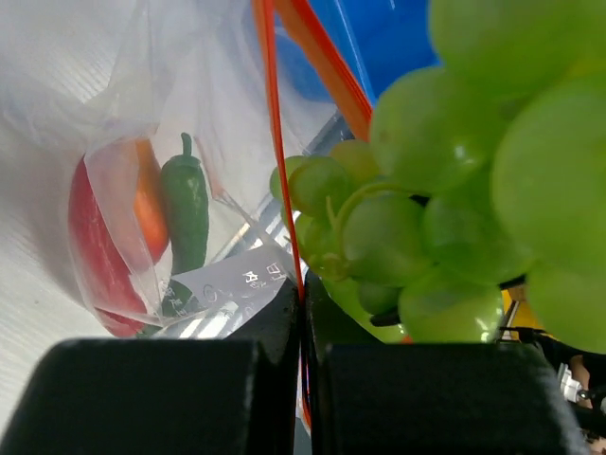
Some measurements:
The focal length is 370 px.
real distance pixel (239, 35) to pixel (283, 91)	8.0 centimetres
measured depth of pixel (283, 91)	44.2 centimetres
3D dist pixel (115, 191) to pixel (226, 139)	12.7 centimetres
